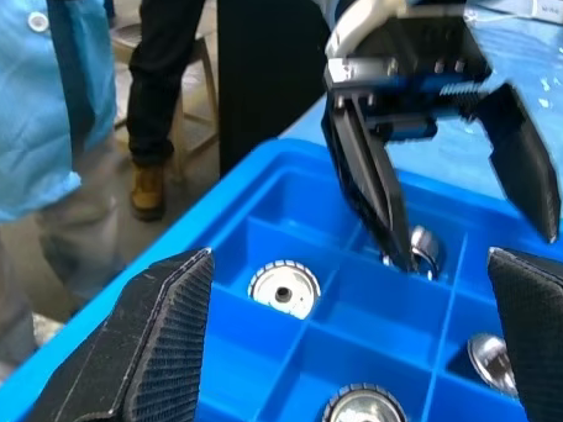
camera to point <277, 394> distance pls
7.2in

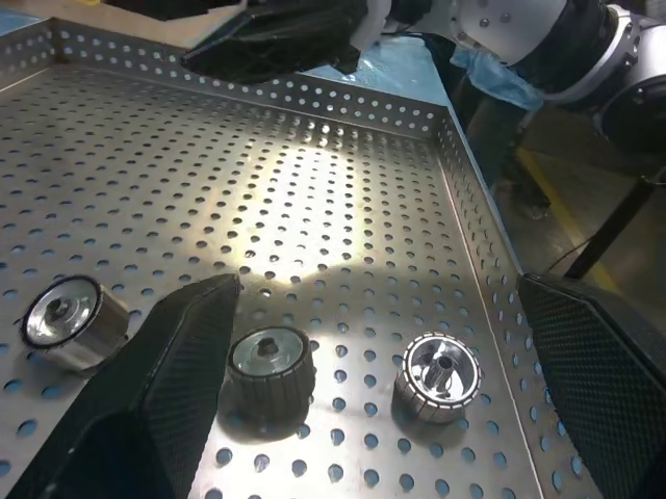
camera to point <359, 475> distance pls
6.5in

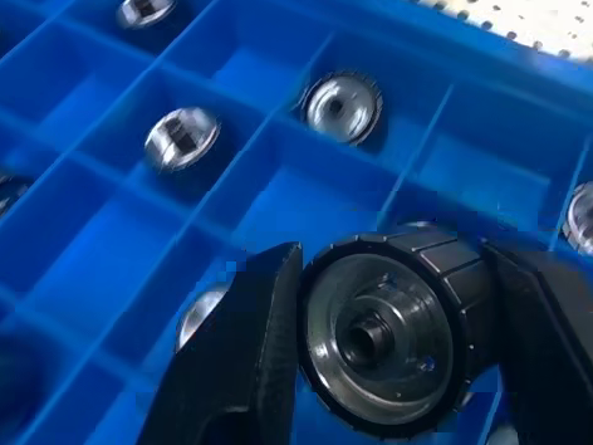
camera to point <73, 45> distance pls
9.0in

